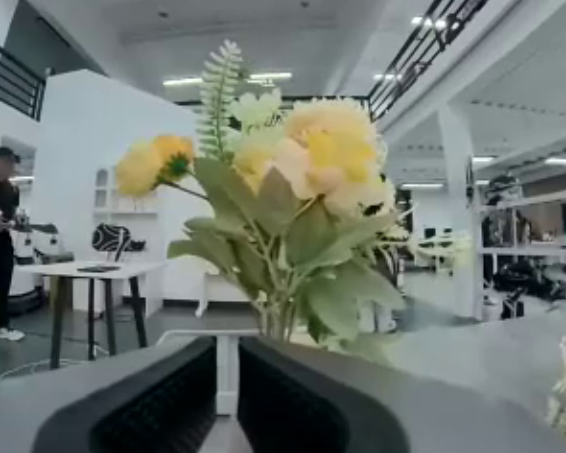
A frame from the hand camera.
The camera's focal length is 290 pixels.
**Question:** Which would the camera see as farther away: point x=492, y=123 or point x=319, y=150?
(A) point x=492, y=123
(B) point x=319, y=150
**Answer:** (A) point x=492, y=123

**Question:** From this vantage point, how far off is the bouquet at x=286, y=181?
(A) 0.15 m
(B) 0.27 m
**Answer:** (A) 0.15 m

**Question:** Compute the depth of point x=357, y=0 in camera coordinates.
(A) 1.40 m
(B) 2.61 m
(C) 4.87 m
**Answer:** (C) 4.87 m

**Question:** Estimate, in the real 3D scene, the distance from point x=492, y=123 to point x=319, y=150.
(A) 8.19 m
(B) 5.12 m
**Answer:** (B) 5.12 m

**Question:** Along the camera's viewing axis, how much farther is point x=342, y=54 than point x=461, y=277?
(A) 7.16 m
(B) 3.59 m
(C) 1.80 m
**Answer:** (B) 3.59 m

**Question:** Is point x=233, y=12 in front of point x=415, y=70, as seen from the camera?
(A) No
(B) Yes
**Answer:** (A) No

